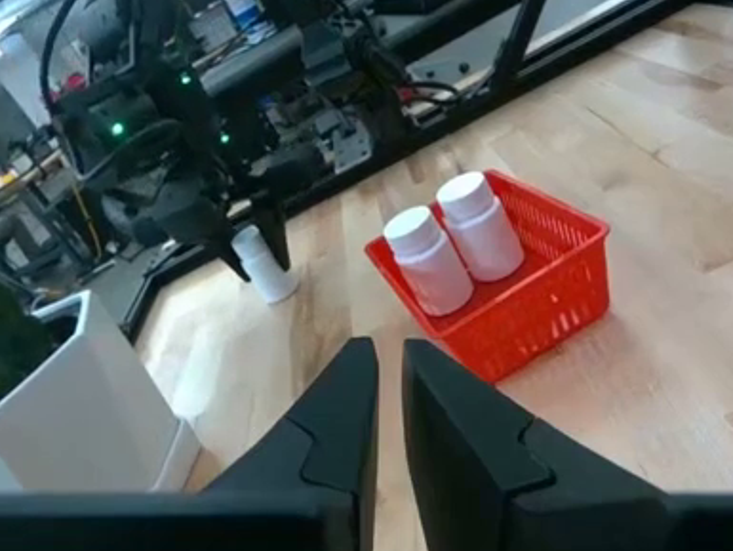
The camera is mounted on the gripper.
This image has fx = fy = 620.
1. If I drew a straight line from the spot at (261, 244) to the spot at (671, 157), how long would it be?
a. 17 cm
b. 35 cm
b
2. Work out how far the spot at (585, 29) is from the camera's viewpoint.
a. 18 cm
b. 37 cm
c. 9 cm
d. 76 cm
d
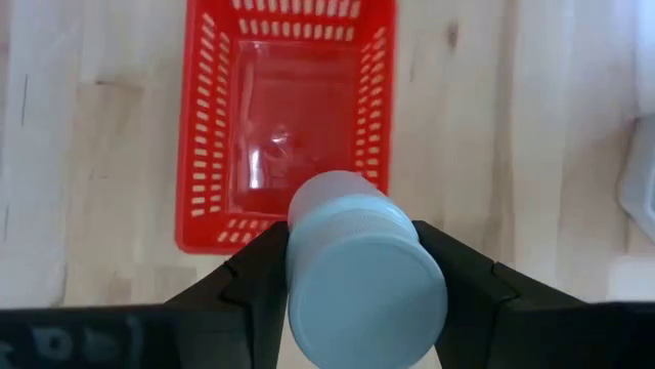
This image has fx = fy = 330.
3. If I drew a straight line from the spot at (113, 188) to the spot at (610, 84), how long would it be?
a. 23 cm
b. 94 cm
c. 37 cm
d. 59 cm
c
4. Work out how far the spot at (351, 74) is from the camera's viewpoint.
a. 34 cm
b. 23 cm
b
